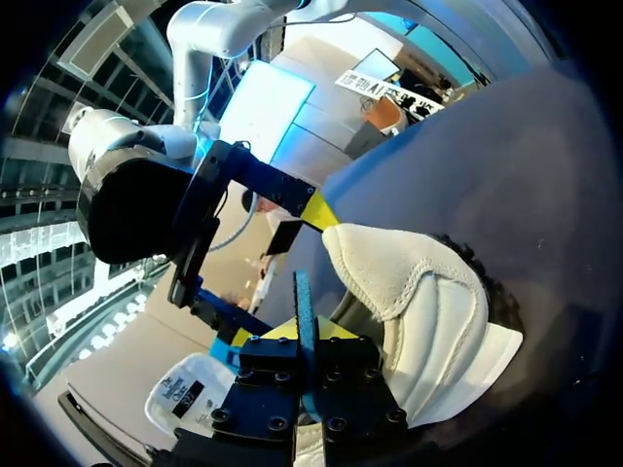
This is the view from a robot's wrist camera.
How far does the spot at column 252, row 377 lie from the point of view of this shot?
0.059 m
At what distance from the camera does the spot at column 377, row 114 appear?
1.411 m
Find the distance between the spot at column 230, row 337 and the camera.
0.130 m
